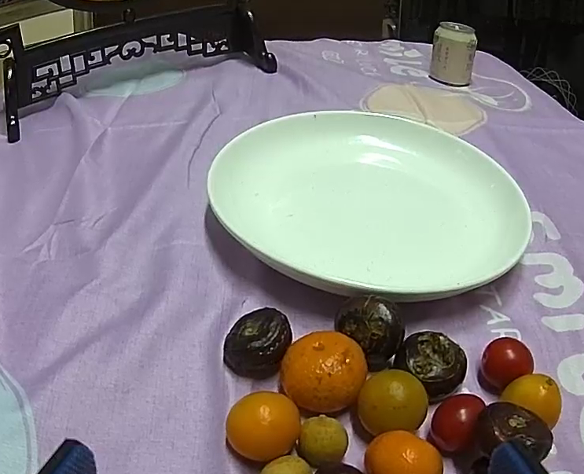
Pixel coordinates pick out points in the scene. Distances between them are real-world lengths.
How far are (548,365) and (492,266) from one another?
3.19 inches

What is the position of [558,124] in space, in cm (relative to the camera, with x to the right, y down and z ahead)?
(35.7, -16.3, 57.3)

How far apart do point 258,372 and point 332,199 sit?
184 mm

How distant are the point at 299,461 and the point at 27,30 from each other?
140.8cm

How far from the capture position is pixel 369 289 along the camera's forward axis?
27.7 cm

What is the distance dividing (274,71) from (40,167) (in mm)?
369

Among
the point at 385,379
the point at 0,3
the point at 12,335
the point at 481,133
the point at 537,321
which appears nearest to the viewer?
the point at 385,379

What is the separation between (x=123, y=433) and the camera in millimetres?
229

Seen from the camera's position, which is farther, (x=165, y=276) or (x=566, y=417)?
(x=165, y=276)

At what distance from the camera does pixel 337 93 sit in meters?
0.62

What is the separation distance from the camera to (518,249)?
0.32m

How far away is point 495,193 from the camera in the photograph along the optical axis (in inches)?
15.63

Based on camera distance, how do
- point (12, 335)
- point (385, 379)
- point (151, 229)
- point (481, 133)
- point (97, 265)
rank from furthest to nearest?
point (481, 133) → point (151, 229) → point (97, 265) → point (12, 335) → point (385, 379)

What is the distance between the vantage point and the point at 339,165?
17.56 inches

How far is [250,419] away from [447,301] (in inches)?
6.73

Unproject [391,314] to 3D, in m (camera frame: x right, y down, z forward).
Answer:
(0.056, 0.042, 0.264)

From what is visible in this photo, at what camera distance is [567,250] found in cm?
36.7

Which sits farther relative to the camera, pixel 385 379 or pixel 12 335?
pixel 12 335

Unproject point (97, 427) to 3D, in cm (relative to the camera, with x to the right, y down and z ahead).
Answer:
(-10.6, 10.0, 23.1)

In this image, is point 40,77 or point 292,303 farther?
point 40,77

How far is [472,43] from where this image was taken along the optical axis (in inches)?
25.38

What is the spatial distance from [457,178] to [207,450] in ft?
1.07

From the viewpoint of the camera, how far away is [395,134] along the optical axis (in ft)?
1.54
